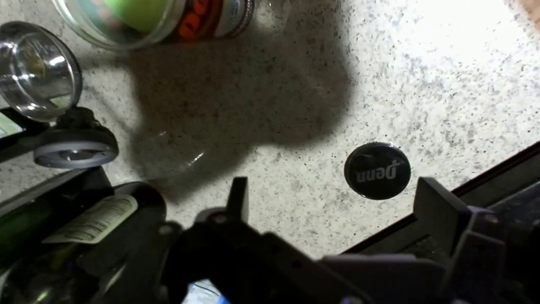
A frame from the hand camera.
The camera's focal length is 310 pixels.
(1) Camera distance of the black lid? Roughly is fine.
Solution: 0.39m
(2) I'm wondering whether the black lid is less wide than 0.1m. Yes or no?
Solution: yes
